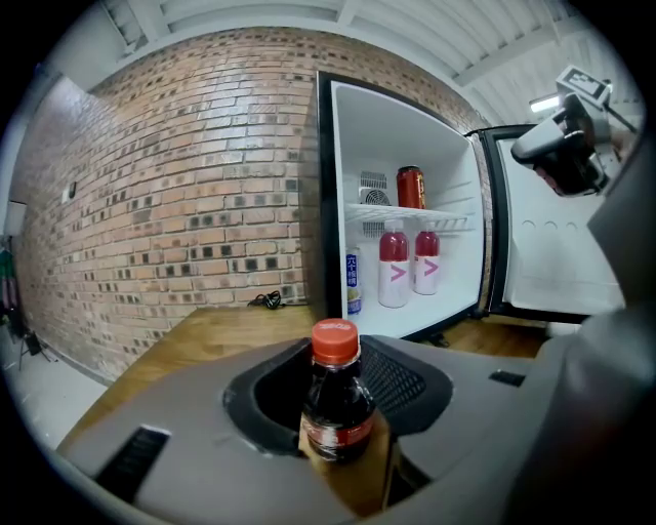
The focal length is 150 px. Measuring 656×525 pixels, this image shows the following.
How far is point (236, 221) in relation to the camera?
0.52m

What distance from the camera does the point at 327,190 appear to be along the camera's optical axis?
176 mm

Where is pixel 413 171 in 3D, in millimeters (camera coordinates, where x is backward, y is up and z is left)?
(-299, 204, -191)

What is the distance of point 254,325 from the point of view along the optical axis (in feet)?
1.22

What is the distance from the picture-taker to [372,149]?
35.1 cm

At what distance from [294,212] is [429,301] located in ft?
1.74

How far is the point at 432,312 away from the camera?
0.937 ft

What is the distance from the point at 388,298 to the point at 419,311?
73 mm

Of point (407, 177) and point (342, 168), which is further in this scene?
point (342, 168)

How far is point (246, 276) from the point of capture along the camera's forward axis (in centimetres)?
55.4

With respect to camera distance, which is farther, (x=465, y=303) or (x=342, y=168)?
(x=342, y=168)

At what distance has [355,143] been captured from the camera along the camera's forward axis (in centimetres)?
32.3

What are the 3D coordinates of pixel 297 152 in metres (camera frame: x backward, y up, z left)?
(-0.541, 0.439, 0.128)

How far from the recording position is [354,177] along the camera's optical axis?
1.302 ft

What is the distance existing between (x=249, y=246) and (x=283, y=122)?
1.771 ft

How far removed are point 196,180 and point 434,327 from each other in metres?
0.87

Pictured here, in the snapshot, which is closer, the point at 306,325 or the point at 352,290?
the point at 352,290
